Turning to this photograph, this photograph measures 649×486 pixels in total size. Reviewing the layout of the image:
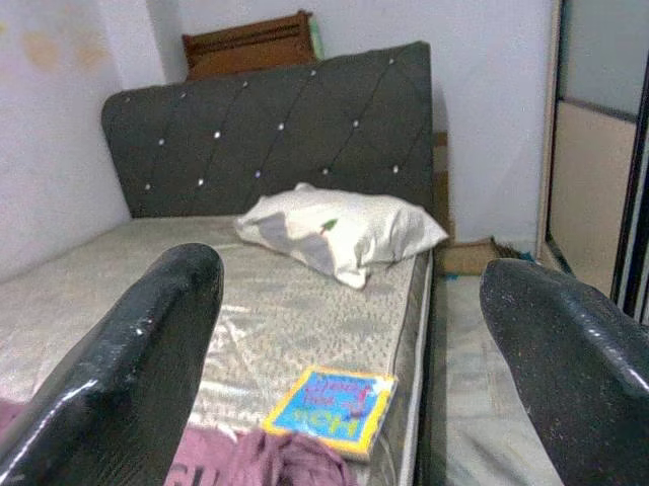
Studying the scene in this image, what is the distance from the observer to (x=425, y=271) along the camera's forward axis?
1073 millimetres

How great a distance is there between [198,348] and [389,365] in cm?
68.0

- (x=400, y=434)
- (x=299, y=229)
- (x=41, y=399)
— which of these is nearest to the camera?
(x=41, y=399)

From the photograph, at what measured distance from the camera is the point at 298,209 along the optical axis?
3.925 ft

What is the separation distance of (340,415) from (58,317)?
0.862 m

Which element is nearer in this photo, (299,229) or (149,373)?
(149,373)

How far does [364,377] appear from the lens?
2.260 feet

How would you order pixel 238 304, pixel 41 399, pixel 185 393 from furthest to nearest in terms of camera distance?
pixel 238 304, pixel 185 393, pixel 41 399

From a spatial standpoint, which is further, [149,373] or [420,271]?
[420,271]

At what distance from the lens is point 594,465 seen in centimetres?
6.6

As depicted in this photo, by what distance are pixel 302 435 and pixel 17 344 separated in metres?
0.805

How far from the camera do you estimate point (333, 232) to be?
1068mm

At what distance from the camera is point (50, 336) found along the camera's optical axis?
3.196ft

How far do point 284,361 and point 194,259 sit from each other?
715 mm

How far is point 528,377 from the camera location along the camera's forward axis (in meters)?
0.083

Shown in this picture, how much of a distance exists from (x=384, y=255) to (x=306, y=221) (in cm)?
24.3

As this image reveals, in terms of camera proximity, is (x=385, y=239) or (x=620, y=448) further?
(x=385, y=239)

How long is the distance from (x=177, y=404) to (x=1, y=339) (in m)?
1.206

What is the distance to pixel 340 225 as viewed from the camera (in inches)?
41.93

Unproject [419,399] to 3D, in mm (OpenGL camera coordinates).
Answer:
(154, -272, -715)

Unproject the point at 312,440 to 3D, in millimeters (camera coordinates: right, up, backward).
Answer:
(-22, -256, -531)

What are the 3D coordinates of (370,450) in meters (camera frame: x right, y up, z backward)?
(0.051, -0.264, -0.524)

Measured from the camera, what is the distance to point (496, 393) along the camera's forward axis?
46.28 inches
